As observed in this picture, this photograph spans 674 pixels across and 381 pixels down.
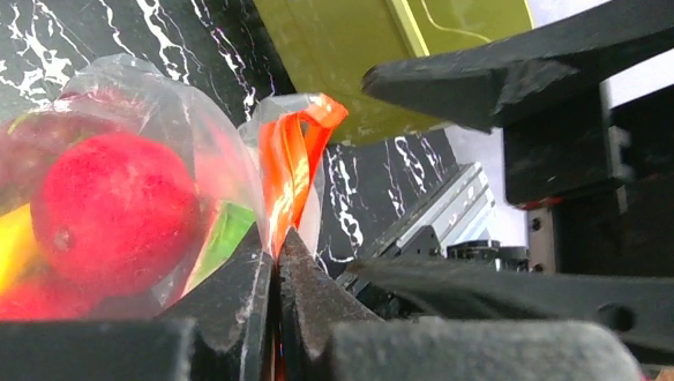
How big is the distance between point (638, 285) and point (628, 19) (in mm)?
89

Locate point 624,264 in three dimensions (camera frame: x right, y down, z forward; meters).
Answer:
(0.099, 0.026, 0.185)

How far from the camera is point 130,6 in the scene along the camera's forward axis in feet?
1.239

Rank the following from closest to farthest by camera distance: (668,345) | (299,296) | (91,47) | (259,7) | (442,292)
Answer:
(299,296) < (668,345) < (442,292) < (91,47) < (259,7)

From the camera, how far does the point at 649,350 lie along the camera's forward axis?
150 millimetres

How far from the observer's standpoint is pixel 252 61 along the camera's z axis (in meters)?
0.470

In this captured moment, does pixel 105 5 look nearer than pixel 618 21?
No

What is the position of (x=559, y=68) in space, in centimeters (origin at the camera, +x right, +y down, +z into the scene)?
(7.9, -4.4, 18.6)

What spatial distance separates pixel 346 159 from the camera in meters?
0.554

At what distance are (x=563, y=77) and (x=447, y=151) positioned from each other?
54.6cm

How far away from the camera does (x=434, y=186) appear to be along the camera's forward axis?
2.261ft

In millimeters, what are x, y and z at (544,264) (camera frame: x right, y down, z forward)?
(84, 30, 216)

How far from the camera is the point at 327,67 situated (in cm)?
43.7

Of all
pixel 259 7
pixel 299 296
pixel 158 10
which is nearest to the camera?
pixel 299 296

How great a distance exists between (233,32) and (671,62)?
51.1cm

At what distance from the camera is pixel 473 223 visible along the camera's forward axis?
753mm

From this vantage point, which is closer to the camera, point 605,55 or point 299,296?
point 299,296

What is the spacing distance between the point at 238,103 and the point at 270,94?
0.044 m

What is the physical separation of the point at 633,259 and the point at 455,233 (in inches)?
20.96

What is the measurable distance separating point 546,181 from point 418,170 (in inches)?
17.77

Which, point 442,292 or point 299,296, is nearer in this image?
point 299,296

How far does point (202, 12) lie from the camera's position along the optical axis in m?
0.433

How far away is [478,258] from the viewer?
487 mm
